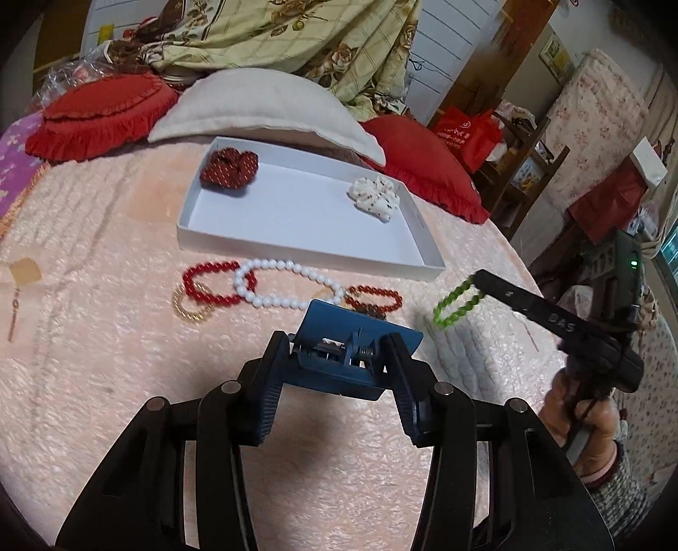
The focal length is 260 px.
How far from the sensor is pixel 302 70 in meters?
0.73

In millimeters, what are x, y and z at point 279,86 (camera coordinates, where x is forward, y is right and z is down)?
(371, -100, -343)

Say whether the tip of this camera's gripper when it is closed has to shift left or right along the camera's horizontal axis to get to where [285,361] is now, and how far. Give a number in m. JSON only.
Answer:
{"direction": "left", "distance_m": 0.022}

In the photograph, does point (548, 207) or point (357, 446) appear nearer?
point (357, 446)

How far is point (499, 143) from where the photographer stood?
0.98m

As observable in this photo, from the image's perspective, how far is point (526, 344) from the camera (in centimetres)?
37.6

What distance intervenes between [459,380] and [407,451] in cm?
11.6

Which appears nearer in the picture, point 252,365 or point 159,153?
point 252,365

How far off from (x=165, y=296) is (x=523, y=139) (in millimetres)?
1400

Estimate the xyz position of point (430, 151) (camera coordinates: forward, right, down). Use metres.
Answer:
(0.547, 0.228, -0.302)

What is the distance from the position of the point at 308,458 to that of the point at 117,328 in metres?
0.19

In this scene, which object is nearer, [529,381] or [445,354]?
[445,354]

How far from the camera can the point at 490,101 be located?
979 millimetres

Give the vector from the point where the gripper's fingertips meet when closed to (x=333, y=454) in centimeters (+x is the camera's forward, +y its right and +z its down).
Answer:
(4.8, -0.1, 11.1)

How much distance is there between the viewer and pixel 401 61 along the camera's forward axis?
2.440 ft

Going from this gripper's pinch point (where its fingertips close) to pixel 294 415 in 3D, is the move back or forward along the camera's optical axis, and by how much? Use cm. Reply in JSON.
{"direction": "forward", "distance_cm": 5.8}

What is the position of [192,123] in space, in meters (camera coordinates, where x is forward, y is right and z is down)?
(0.323, -0.231, -0.248)

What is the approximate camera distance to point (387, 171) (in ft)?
1.71

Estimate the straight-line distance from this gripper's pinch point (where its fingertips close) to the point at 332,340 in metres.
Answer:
0.003

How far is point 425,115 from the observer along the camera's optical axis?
1.15 meters

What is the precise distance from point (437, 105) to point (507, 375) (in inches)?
53.31

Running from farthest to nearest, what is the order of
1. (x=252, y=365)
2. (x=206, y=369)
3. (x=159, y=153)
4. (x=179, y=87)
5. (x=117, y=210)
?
1. (x=179, y=87)
2. (x=159, y=153)
3. (x=117, y=210)
4. (x=206, y=369)
5. (x=252, y=365)

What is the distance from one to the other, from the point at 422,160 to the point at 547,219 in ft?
4.38

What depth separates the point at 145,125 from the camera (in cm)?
28.5

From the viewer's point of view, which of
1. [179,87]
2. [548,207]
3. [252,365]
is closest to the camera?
[252,365]

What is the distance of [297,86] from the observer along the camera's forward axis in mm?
392

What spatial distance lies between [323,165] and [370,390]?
37.7cm
